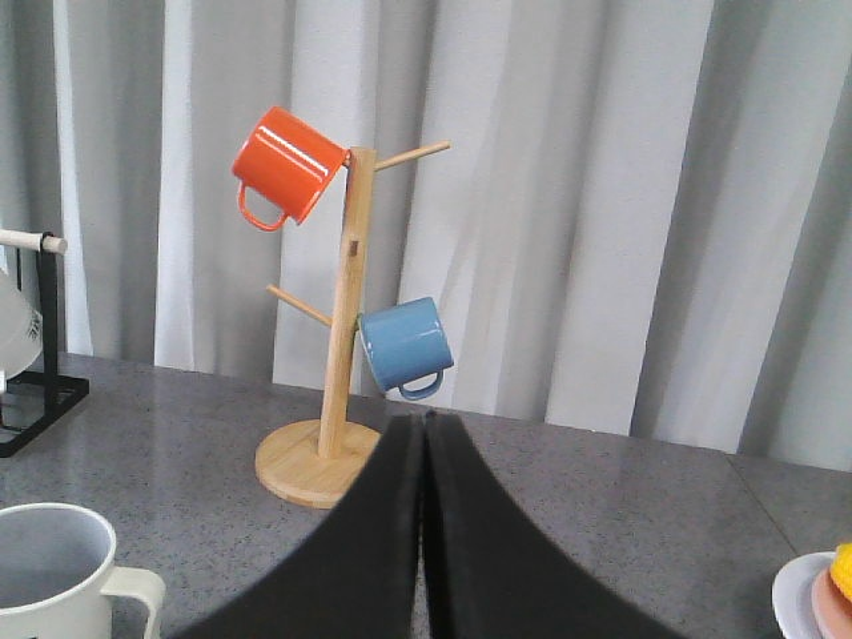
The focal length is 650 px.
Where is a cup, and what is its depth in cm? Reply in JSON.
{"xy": [404, 340], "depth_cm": 54.3}
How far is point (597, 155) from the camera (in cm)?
65.0
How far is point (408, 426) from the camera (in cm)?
10.7
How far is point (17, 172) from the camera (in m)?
0.721
